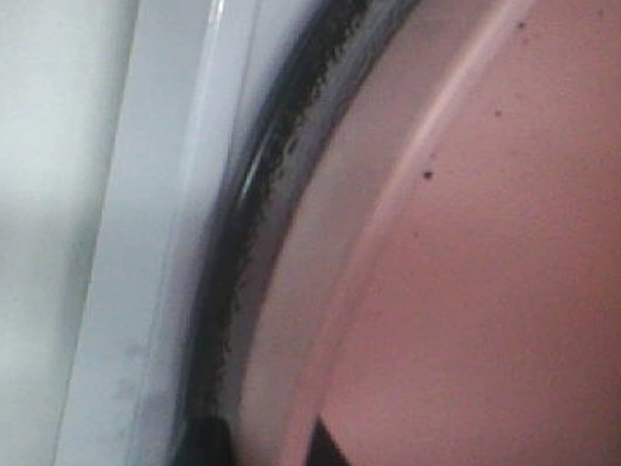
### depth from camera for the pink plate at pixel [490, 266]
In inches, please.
about 5.3 inches

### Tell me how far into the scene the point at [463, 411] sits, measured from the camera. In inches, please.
about 5.5 inches

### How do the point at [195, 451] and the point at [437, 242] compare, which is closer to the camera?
the point at [195, 451]

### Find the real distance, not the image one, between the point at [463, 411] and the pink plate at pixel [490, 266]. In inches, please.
about 1.0 inches

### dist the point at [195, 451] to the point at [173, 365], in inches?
about 1.5 inches

